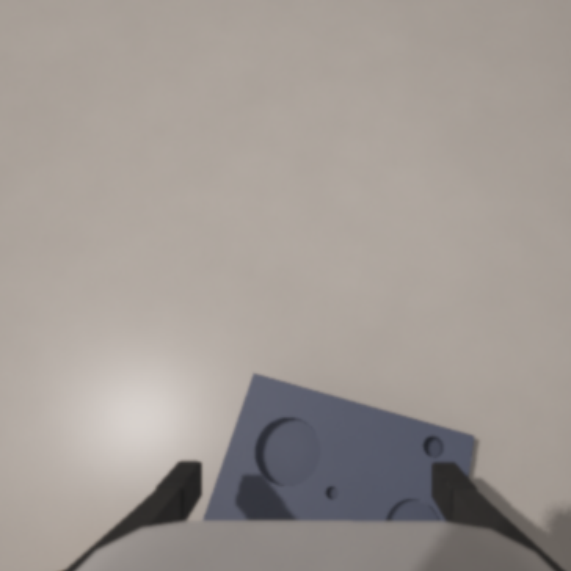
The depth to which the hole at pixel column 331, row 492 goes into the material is 5 mm.
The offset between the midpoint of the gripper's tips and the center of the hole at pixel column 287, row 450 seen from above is 19 mm.
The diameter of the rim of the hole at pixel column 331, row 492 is 5 mm.
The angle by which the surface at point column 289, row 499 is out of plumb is 90°.
